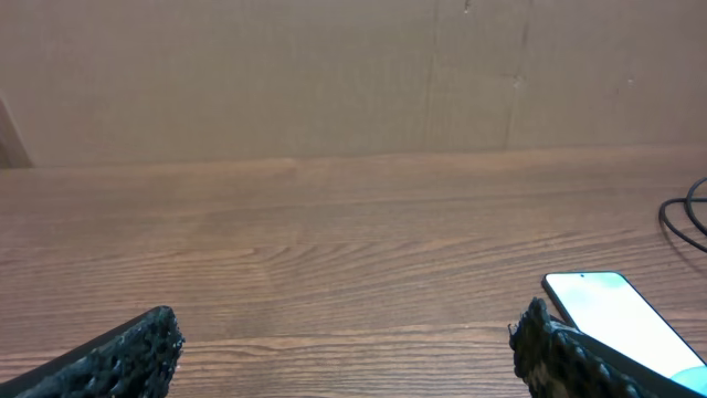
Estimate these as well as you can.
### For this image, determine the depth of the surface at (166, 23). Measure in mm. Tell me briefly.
The range from the camera to the surface at (166, 23) is 518 mm.

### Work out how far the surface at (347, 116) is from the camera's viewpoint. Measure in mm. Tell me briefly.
Relative to the camera, the surface at (347, 116) sits at a depth of 598 mm.

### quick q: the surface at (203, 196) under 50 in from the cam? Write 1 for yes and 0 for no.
1

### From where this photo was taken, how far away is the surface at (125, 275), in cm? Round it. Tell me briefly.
In camera coordinates, the surface at (125, 275) has a depth of 37 cm.

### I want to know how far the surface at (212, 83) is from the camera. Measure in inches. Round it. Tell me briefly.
The distance from the camera to the surface at (212, 83) is 22 in.

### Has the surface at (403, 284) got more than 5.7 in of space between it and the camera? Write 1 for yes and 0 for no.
1

